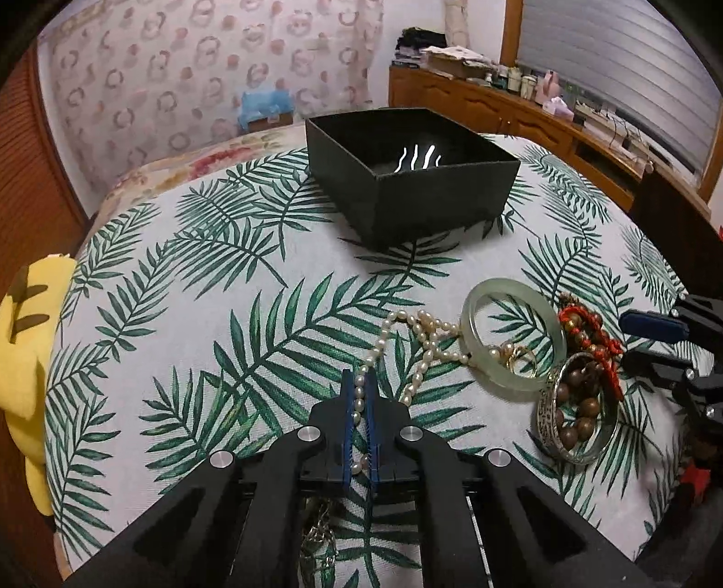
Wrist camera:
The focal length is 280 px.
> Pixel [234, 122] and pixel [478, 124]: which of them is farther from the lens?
Pixel [234, 122]
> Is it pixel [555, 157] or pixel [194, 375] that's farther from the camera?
Pixel [555, 157]
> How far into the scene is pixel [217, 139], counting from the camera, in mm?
About 1564 mm
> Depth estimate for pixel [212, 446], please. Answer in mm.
About 105 mm
